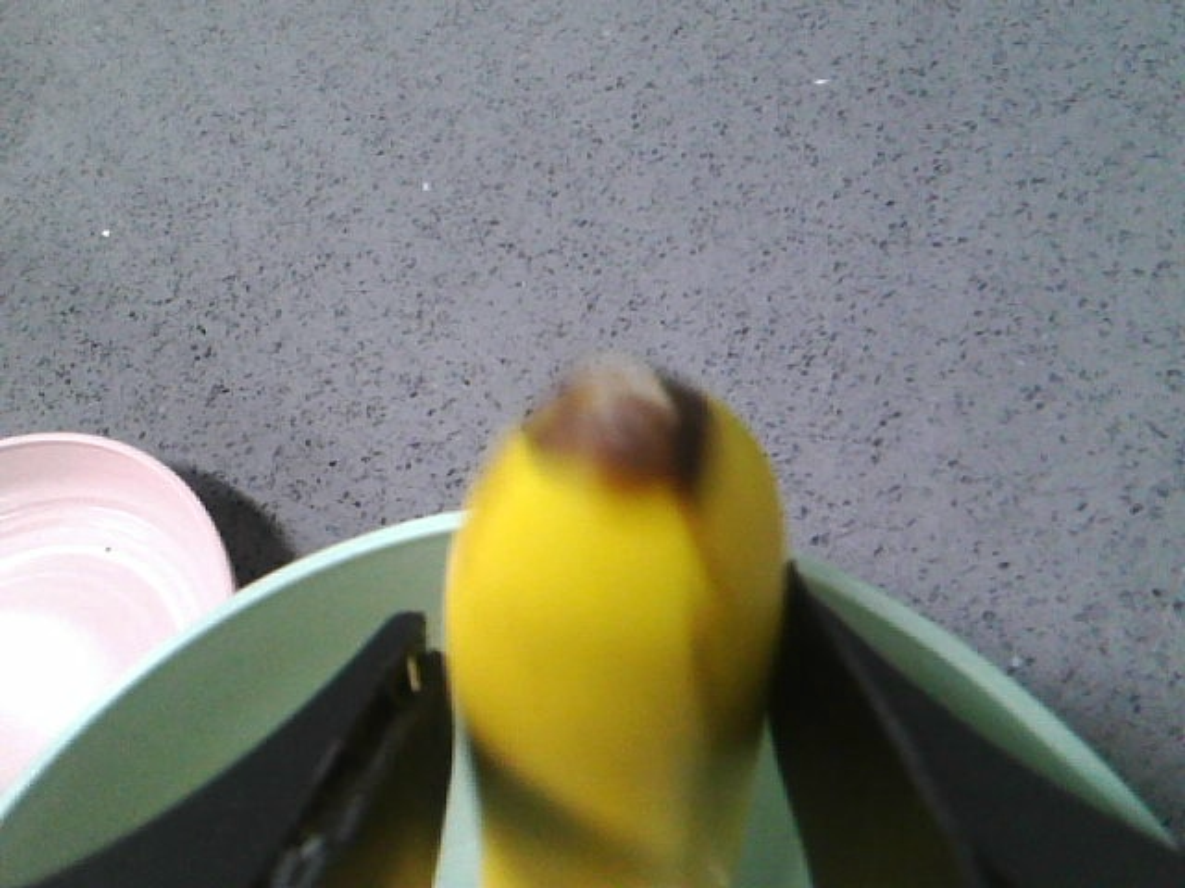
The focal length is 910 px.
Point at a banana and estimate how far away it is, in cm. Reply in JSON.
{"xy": [619, 554], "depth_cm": 10.2}
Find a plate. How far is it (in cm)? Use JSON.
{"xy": [113, 555], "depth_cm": 28.3}
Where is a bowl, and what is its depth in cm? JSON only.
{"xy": [245, 666], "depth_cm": 16.3}
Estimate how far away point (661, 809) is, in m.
0.114
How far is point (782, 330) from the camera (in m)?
0.280
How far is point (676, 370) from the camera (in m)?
0.282
